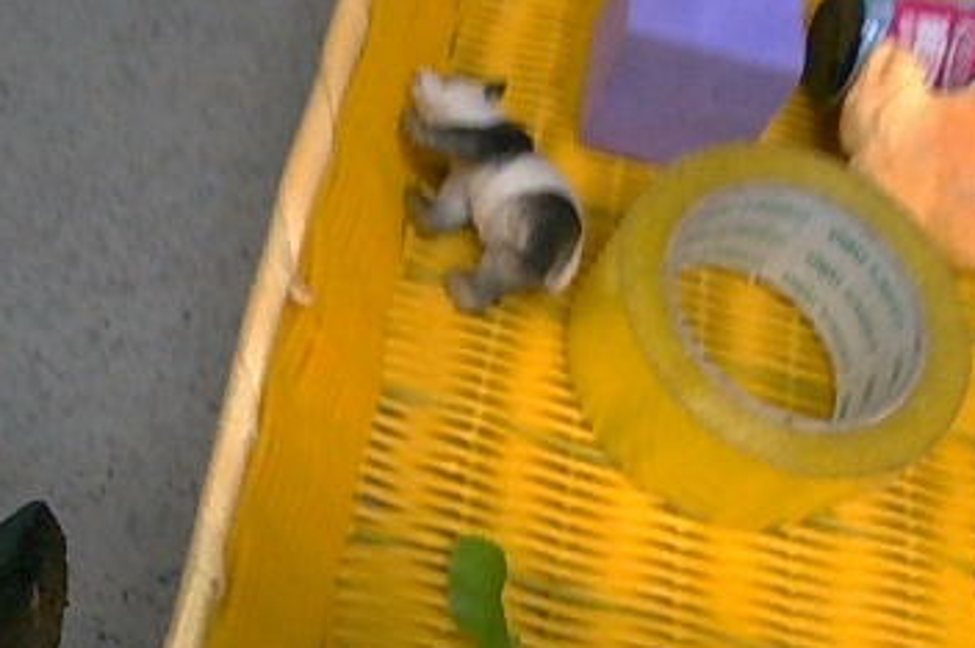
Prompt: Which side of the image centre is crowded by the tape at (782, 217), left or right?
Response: Right.

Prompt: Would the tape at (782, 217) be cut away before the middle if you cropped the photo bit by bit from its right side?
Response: Yes.

